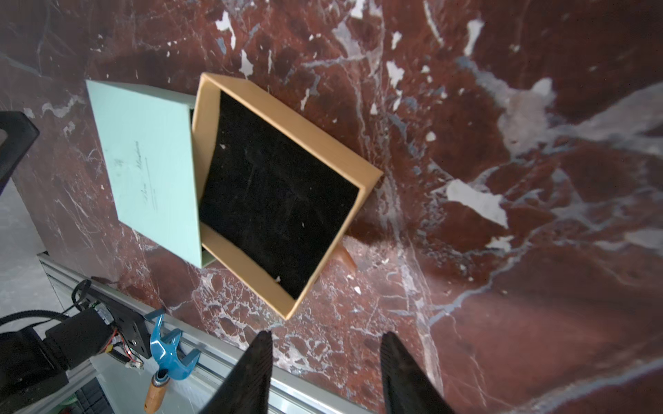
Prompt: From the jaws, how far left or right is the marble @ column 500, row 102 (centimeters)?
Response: Right by 6.5 centimeters.

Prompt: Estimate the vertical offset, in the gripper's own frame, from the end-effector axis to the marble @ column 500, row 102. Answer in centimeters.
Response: Up by 8.2 centimeters.

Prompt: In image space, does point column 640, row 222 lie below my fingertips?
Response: No.

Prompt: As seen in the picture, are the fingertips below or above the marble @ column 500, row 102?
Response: Below.

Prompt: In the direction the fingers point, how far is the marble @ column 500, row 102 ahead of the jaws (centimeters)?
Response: ~3.2 centimeters.

